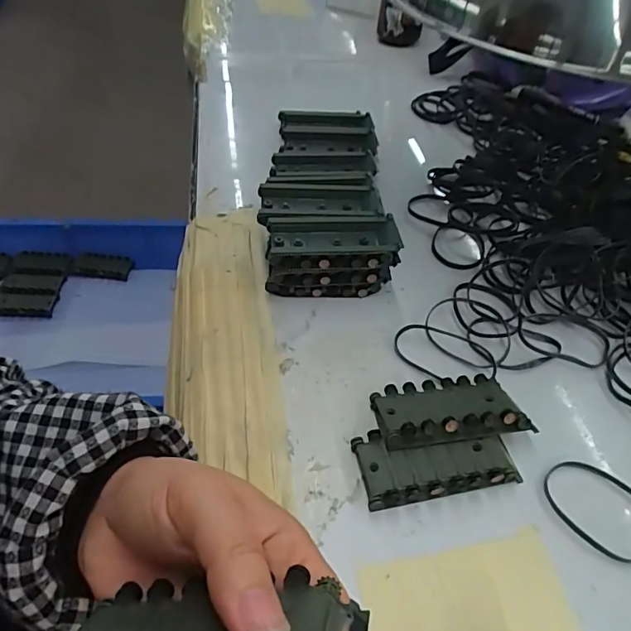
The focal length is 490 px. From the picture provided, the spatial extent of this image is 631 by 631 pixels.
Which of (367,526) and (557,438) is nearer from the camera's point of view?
(367,526)

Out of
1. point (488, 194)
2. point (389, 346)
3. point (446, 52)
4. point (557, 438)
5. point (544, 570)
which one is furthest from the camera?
point (446, 52)

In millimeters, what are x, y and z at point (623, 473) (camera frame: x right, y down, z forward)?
(191, 98, 302)

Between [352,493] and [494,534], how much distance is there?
0.083 meters

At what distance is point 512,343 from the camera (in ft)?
1.196

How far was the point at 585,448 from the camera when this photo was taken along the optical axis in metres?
0.311

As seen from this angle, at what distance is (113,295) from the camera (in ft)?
2.583

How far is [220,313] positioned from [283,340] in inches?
2.05

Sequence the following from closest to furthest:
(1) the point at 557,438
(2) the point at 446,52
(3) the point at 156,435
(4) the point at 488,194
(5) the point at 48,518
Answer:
(5) the point at 48,518, (3) the point at 156,435, (1) the point at 557,438, (4) the point at 488,194, (2) the point at 446,52

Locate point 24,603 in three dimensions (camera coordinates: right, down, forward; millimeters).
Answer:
(-116, 115, 194)

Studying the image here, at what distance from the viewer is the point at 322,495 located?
0.284m

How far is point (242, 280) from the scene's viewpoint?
395mm

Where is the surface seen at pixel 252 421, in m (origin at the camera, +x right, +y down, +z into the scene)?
(-0.040, 0.067, 0.308)

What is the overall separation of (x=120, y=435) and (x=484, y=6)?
1.168 ft

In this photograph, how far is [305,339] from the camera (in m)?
0.367

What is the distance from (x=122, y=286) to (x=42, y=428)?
1.957 ft

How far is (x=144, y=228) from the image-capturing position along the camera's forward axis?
789 millimetres

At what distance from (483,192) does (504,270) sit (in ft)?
0.376

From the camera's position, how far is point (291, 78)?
778 mm

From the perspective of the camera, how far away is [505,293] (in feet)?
1.357

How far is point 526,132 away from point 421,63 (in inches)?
9.83

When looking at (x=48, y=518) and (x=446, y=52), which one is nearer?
(x=48, y=518)
